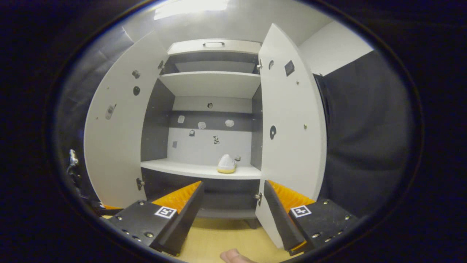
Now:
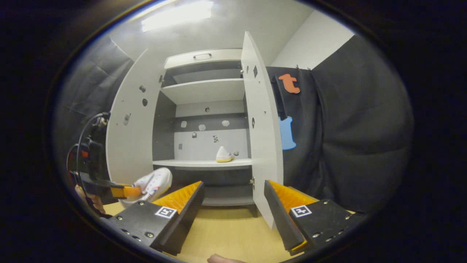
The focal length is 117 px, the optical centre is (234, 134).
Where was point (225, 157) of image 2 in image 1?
[228, 168]
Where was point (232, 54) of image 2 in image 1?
[248, 46]
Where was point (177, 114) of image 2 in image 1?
[175, 107]
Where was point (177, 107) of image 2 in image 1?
[175, 98]
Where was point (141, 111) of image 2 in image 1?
[130, 101]
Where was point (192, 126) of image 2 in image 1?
[191, 123]
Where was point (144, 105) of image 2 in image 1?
[135, 94]
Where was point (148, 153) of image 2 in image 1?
[136, 153]
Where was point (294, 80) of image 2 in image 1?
hidden
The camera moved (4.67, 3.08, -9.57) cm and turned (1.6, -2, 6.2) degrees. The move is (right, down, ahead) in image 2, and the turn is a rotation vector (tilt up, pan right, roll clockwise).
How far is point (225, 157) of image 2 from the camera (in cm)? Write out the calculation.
In image 1: (228, 168)
Lens distortion: too large to triangulate
Depth by eye ≈ 49.1 cm
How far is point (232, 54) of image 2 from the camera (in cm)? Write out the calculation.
In image 1: (248, 46)
Lens distortion: too large to triangulate
Depth by eye ≈ 56.9 cm
